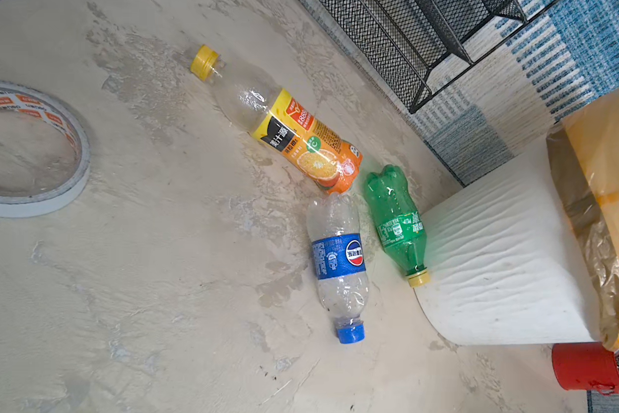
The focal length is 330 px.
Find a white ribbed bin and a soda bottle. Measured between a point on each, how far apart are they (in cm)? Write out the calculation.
White ribbed bin: pixel (508, 291), depth ≈ 38.9 cm
Soda bottle: pixel (395, 215), depth ≈ 44.9 cm
Offset in the image plane ≈ 15.4 cm
Depth offset = 44.9 − 38.9 = 6.0 cm
Straight-line distance = √(offset in the image plane² + depth offset²) = √(15.4² + 6.0²) = 16.5 cm
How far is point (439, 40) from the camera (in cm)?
52.1
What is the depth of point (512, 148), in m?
0.62
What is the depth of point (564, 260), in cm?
33.4
